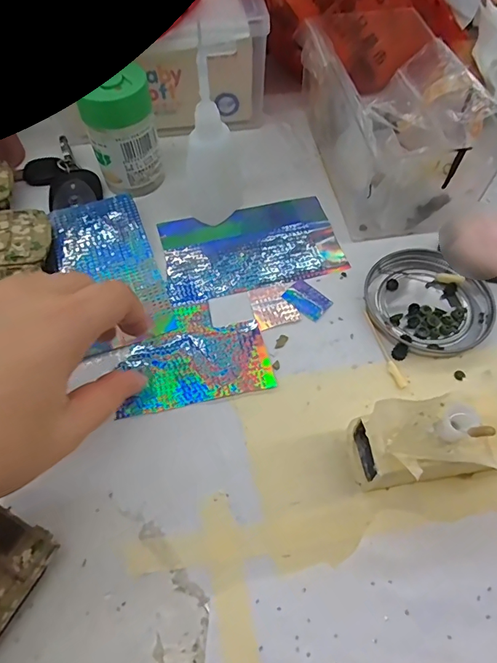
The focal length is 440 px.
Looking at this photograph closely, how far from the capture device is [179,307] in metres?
0.288

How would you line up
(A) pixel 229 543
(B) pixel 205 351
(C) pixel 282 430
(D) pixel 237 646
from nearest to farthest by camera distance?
(D) pixel 237 646
(A) pixel 229 543
(C) pixel 282 430
(B) pixel 205 351

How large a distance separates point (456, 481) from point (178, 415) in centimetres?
15.3

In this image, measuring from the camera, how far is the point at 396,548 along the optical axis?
0.214 metres

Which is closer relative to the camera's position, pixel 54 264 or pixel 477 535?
pixel 477 535

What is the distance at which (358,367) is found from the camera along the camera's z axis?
266 millimetres

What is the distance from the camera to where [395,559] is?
0.212 metres

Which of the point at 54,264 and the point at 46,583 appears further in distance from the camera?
the point at 54,264

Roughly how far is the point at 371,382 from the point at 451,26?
0.330 metres

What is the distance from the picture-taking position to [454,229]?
0.989 ft

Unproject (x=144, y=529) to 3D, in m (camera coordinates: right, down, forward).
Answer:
(-0.052, 0.099, 0.220)

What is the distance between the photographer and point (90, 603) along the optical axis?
0.205 metres

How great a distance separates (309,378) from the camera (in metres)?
0.262

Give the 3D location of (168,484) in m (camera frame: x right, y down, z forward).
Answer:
(-0.042, 0.081, 0.233)

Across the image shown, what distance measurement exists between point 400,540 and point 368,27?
14.87 inches

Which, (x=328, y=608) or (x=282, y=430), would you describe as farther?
(x=282, y=430)

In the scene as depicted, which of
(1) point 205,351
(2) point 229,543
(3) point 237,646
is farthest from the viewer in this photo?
(1) point 205,351

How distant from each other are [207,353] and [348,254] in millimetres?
124

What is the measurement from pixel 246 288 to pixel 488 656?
226 mm

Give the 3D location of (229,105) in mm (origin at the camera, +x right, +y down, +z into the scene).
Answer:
(-16, -189, 368)

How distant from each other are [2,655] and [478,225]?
34.8 centimetres

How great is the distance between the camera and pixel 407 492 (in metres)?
0.227

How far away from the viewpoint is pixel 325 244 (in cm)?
31.6
